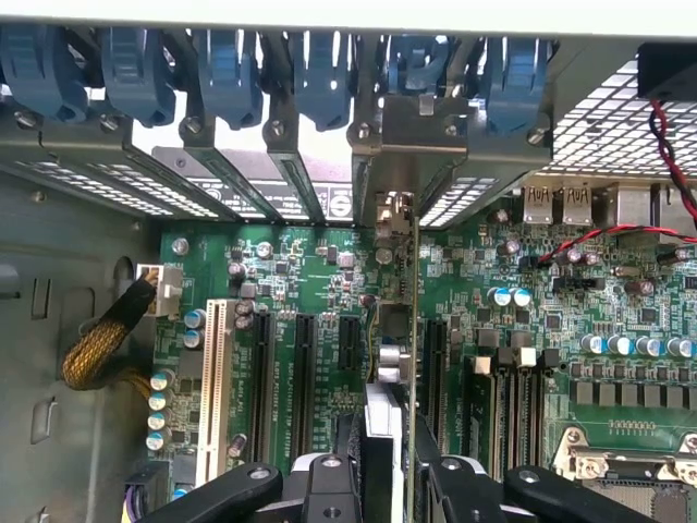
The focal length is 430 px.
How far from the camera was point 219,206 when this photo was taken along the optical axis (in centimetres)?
18.0

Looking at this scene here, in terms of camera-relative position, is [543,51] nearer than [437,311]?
Yes

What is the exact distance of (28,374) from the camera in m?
0.14

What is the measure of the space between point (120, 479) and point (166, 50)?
18.6cm

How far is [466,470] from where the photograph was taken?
0.10 metres

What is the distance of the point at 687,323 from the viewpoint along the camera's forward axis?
8.06 inches

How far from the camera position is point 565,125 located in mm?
129

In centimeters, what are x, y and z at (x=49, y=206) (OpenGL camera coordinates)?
(-10.2, 2.1, -14.5)

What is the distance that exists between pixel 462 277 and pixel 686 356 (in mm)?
109

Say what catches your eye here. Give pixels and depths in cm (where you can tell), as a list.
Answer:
- motherboard (317, 272): 21.1 cm
- gpu (389, 361)

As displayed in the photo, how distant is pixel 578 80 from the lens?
0.326ft

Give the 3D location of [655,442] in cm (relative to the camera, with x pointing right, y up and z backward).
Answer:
(14.6, -8.4, -20.1)

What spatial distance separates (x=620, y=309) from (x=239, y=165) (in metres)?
0.19

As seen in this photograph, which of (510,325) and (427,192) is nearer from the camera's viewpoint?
(427,192)

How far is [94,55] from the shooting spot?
9.5 centimetres

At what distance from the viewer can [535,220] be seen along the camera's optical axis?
0.638 feet

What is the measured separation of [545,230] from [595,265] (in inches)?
1.16

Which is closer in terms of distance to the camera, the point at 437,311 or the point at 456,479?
the point at 456,479
